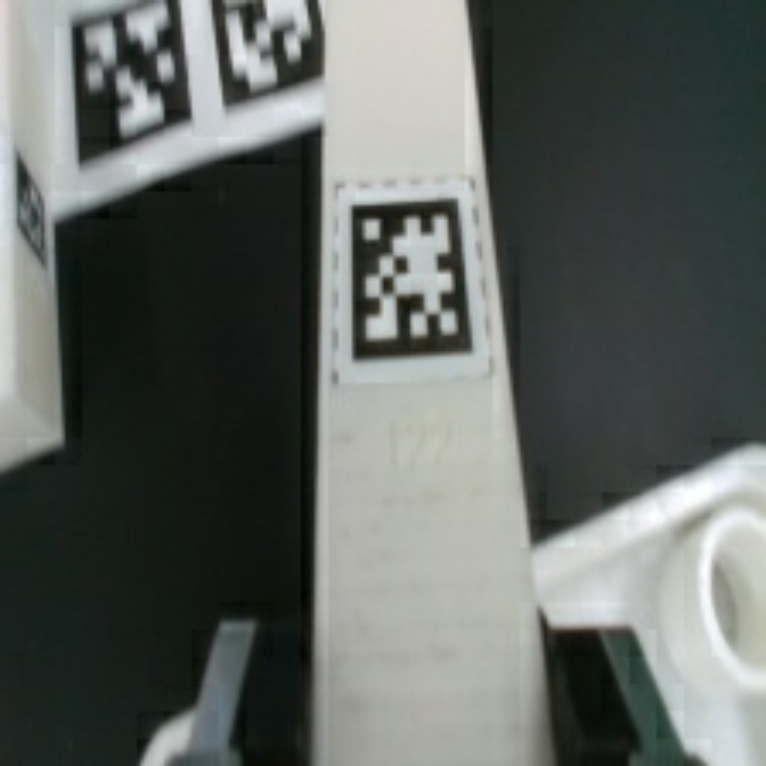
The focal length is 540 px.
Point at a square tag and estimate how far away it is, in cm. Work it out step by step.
Pixel: (131, 83)
Opposite edges: (75, 86), (187, 73)
Size in pixels = √((187 − 75)² + (86 − 73)²) = 113 px
Real size ≈ 5.0 cm
Depth = focal length × real size ÷ size in pixels = 540 × 5.0 ÷ 113 = 23.9 cm
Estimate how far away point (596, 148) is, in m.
0.247
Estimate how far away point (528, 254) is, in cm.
23.1
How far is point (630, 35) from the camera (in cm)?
26.7
